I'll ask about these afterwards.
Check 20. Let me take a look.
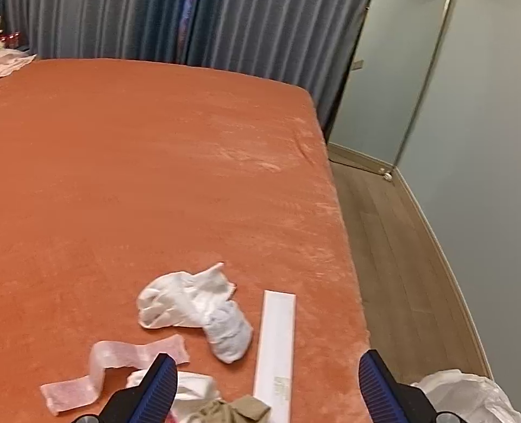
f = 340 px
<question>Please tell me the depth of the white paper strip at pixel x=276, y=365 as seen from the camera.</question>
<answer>14.8 in</answer>
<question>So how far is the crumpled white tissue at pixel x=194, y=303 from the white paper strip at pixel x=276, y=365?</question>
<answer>5.2 in</answer>
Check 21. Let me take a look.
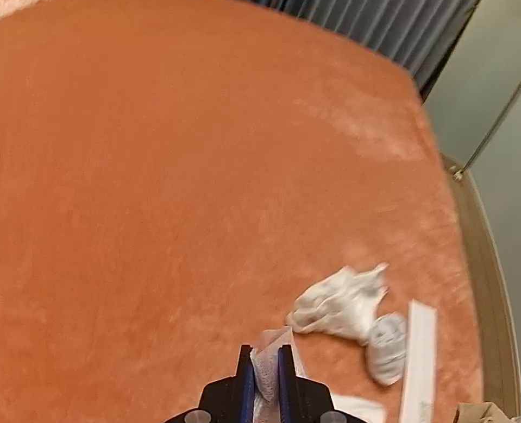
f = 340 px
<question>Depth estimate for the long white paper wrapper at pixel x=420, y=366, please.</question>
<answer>13.0 in</answer>
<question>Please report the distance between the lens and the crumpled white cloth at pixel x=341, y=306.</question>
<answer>12.2 in</answer>
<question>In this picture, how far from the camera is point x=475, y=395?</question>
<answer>12.9 in</answer>
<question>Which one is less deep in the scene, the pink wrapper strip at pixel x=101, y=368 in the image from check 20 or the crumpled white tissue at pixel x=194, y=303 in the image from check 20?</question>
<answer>The pink wrapper strip</answer>
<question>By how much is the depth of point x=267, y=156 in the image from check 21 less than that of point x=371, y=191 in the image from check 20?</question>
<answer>54.5 in</answer>
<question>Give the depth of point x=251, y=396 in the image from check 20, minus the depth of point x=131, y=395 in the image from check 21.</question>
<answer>3.0 in</answer>
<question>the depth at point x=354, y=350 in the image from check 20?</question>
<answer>16.7 in</answer>
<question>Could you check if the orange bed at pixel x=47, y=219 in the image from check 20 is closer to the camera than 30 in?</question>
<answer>Yes</answer>
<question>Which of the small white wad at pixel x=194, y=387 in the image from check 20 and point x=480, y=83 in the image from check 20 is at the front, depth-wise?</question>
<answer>The small white wad at pixel x=194, y=387 in the image from check 20</answer>
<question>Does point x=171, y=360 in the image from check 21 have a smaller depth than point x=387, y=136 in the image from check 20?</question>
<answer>Yes</answer>
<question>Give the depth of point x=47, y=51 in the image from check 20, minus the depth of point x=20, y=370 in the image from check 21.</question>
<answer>59.0 in</answer>
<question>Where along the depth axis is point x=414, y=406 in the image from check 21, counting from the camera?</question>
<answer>11.6 in</answer>
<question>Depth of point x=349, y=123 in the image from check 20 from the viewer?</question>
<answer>79.9 in</answer>
